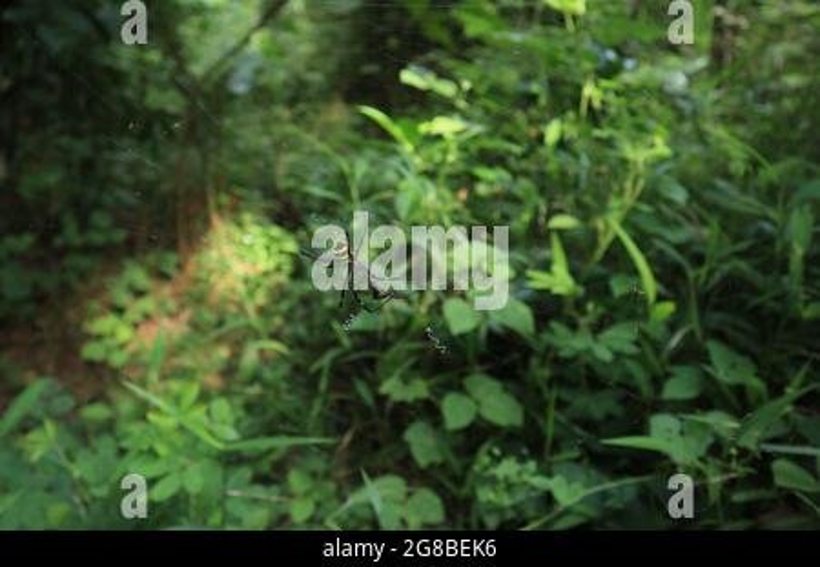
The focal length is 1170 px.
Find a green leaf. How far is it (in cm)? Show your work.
Location: (276, 443)
Edge pixels: (225, 447), (334, 440)
Apparent size = √((334 − 225)² + (447 − 440)²) = 109 px
Actual size ≈ 11.0 cm
Depth = focal length × actual size / apparent size = 1170 × 11.0 / 109 = 118.1 cm
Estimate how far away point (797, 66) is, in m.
1.510
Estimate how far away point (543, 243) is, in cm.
129.5
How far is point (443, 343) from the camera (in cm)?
125.1
